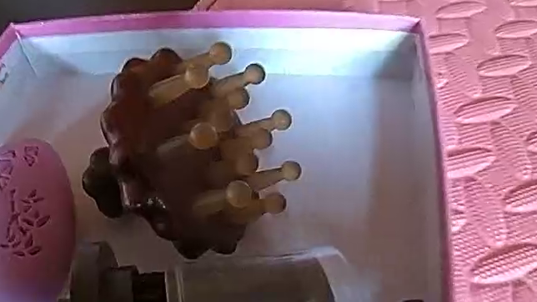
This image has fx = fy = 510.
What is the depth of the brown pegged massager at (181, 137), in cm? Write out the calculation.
Real size: about 5.2 cm
Edge pixels: (109, 99), (276, 187)
Size in the image = sqrt((276 - 109)^2 + (187 - 99)^2) = 189 px
Depth = focal length * real size / size in the image = 510 * 5.2 / 189 = 14.0 cm
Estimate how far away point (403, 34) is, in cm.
18.6
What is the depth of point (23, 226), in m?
0.149
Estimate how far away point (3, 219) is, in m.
0.152
